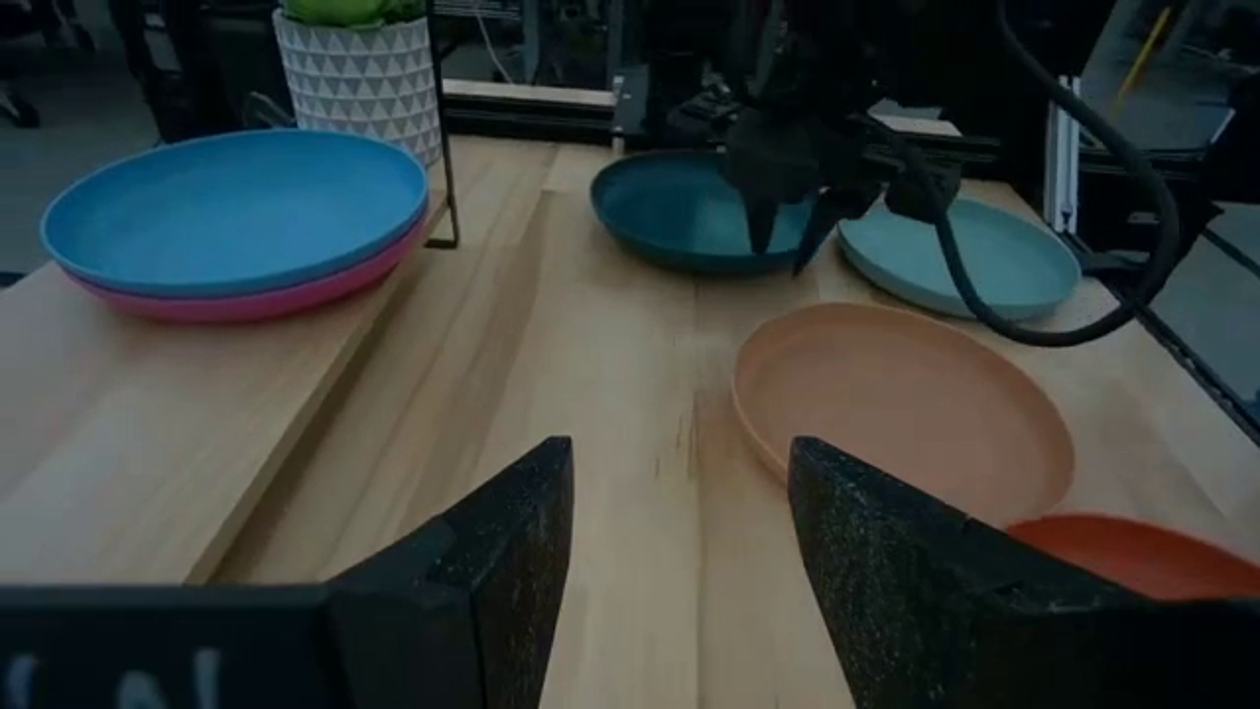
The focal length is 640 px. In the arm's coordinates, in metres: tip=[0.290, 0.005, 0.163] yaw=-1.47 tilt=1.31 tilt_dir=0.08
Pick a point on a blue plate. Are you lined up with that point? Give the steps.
Blue plate: at (233, 207)
Where the gripper would land if lowered vertically: below the picture
Gap right in the picture ≈ -0.260 m
Gap up in the picture ≈ 0.307 m
Picture right, in the arm's axes = (cos(yaw), sin(yaw)) = (cos(-1.47), sin(-1.47)) = (0.101, -0.995)
Picture up, in the arm's axes = (-sin(yaw), cos(yaw)) = (0.995, 0.101)
Move = gap right × picture right + gap up × picture up = -0.260 × (0.101, -0.995) + 0.307 × (0.995, 0.101) = (0.279, 0.290) m
Goal = tip + move = (0.290, 0.005) + (0.279, 0.290) = (0.569, 0.295) m
Distance to move = √(0.279² + 0.290²) = 0.402 m
Lined up (within 0.02 m)? 0.402 ≥ 0.02, so no
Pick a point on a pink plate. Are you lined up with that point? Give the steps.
Pink plate: at (239, 304)
Where the gripper would land if lowered vertically: below the picture
Gap right in the picture ≈ -0.198 m
Gap up in the picture ≈ 0.190 m
Picture right, in the arm's axes = (cos(yaw), sin(yaw)) = (cos(-1.47), sin(-1.47)) = (0.101, -0.995)
Picture up, in the arm's axes = (-sin(yaw), cos(yaw)) = (0.995, 0.101)
Move = gap right × picture right + gap up × picture up = -0.198 × (0.101, -0.995) + 0.190 × (0.995, 0.101) = (0.169, 0.216) m
Goal = tip + move = (0.290, 0.005) + (0.169, 0.216) = (0.459, 0.221) m
Distance to move = √(0.169² + 0.216²) = 0.274 m
Lined up (within 0.02 m)? 0.274 ≥ 0.02, so no
